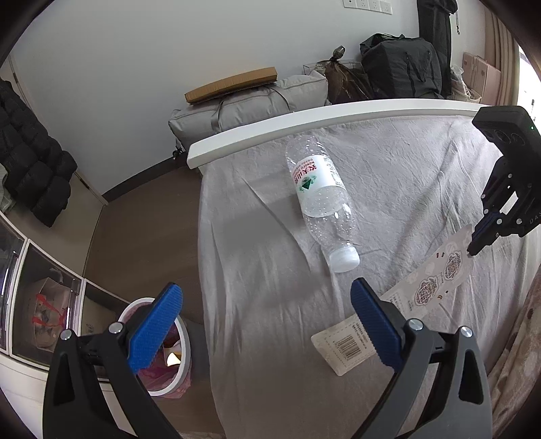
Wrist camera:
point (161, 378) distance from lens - 0.395 metres
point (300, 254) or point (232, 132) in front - point (300, 254)
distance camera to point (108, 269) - 0.910 metres
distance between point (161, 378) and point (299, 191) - 0.579 metres
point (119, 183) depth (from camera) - 1.202 metres
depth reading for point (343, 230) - 0.211 metres
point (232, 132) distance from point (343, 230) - 0.326 metres
